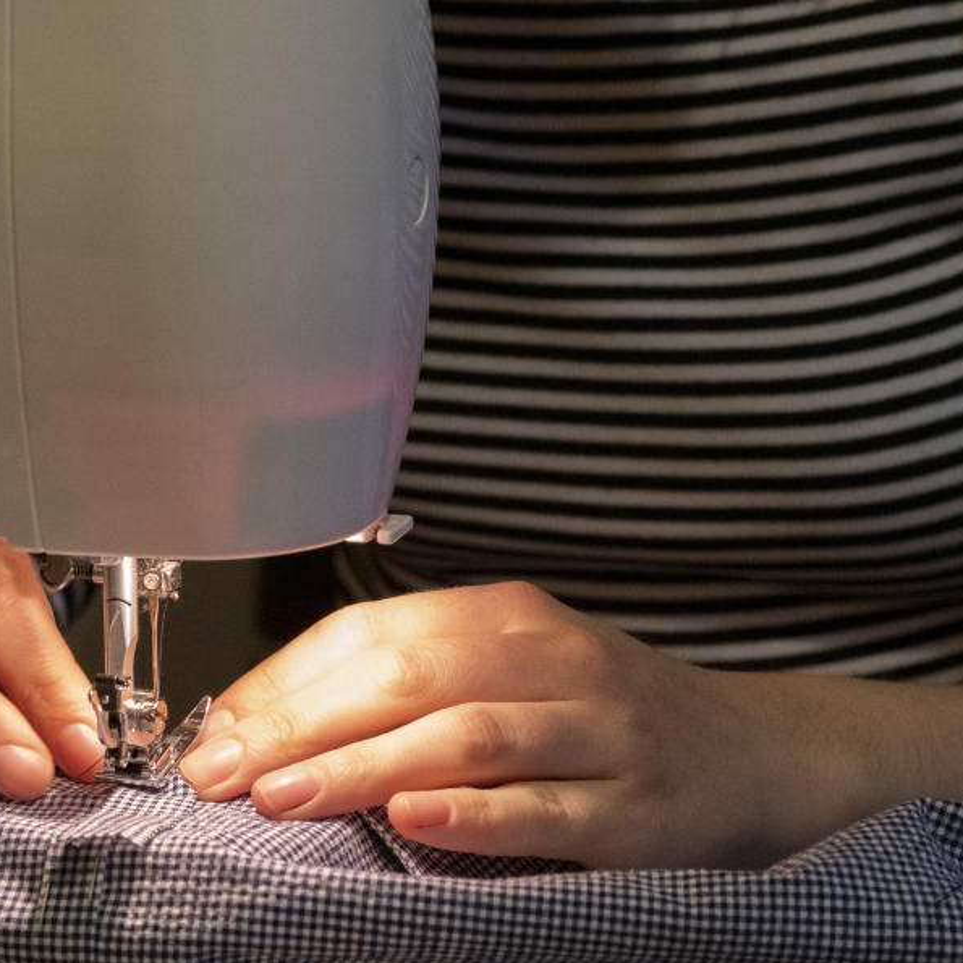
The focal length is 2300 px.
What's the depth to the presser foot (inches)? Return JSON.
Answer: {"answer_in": 19.6}
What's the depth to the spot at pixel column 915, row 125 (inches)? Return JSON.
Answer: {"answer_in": 24.2}
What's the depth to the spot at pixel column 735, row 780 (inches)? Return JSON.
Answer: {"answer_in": 20.3}
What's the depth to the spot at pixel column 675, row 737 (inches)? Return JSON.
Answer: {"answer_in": 20.1}
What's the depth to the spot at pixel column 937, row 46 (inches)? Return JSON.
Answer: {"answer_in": 23.8}
